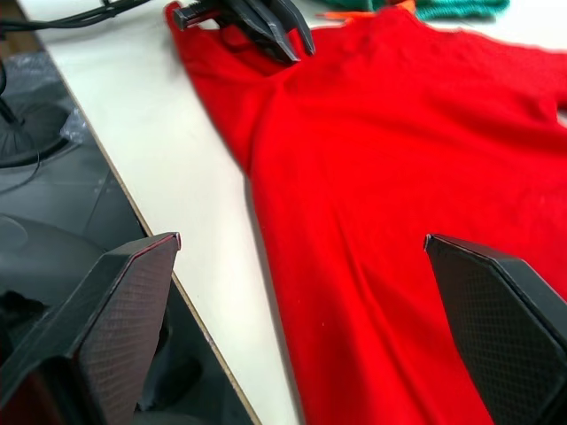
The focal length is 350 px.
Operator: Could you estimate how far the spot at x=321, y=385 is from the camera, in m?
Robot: 0.15 m
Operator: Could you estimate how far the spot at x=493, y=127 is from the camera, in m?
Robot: 0.26 m
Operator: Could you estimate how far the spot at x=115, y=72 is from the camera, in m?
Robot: 0.30 m
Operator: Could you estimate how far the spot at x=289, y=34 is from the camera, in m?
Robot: 0.29 m
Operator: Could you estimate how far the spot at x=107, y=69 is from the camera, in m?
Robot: 0.30 m
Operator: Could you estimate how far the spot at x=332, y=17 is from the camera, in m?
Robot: 0.38 m
